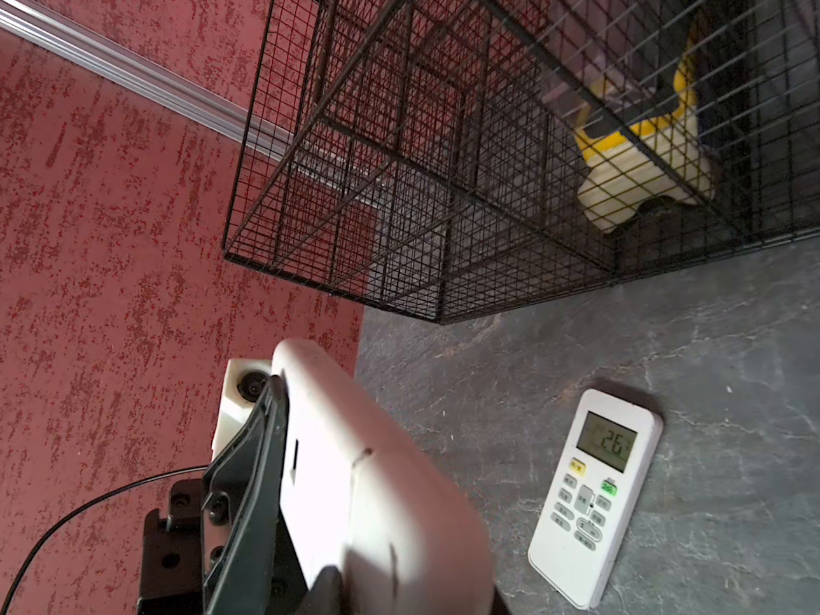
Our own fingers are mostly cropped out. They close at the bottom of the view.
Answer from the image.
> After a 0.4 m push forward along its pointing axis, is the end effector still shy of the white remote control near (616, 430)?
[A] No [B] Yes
[A] No
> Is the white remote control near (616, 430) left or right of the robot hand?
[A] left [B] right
[B] right
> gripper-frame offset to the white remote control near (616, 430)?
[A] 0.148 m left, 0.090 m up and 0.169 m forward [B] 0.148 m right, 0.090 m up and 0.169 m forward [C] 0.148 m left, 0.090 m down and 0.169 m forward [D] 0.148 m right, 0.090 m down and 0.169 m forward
[D] 0.148 m right, 0.090 m down and 0.169 m forward
